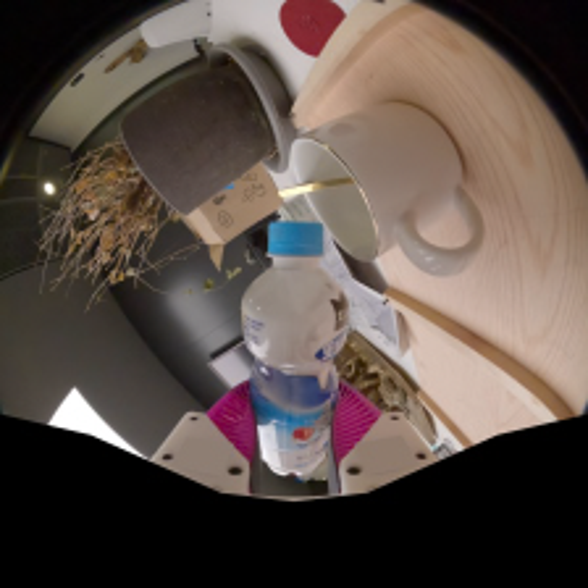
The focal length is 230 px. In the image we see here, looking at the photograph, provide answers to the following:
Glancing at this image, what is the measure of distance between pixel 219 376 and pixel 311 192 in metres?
2.773

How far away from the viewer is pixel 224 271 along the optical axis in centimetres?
233.9

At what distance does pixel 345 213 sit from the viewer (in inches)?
6.23

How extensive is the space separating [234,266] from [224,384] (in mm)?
1507

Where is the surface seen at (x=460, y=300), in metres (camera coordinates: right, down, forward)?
(0.151, 0.007, 0.169)

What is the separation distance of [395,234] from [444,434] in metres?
0.548

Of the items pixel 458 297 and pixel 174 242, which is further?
pixel 174 242

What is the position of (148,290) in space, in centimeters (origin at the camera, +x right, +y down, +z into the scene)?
(-168.2, -3.1, 223.3)

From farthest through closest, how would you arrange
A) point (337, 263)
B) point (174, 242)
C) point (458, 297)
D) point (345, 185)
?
point (174, 242) → point (337, 263) → point (458, 297) → point (345, 185)

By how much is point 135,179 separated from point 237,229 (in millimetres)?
393

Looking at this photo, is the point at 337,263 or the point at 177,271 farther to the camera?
the point at 177,271

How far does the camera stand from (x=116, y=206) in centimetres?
25.4

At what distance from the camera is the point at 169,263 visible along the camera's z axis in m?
2.219

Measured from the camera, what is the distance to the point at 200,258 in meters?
2.266

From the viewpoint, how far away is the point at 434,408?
0.353 meters

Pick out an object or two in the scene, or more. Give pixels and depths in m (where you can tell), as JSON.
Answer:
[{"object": "water bottle", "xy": [295, 342]}, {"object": "large mug", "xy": [434, 145], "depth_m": 0.082}, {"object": "cylindrical pot", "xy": [211, 132], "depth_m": 0.208}]

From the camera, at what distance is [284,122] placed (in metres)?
0.211

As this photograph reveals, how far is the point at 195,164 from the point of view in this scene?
0.748 feet
